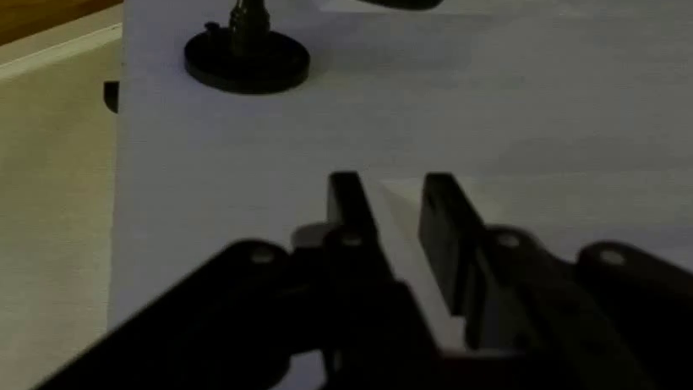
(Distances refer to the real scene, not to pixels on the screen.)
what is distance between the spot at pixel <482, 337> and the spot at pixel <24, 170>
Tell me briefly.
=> Roughly 84.6 centimeters.
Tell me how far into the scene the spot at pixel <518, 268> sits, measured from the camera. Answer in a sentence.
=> It's roughly 12.3 centimeters from the lens.
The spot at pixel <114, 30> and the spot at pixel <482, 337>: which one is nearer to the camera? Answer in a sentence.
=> It's the spot at pixel <482, 337>.
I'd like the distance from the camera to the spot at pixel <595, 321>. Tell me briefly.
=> 10.0 centimeters, roughly.
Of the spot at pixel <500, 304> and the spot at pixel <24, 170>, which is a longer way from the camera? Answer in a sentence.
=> The spot at pixel <24, 170> is further away.
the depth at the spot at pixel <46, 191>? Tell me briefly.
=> Depth: 77.6 centimeters.
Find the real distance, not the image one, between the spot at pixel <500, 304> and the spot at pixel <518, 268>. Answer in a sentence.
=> They're about 1.0 centimeters apart.
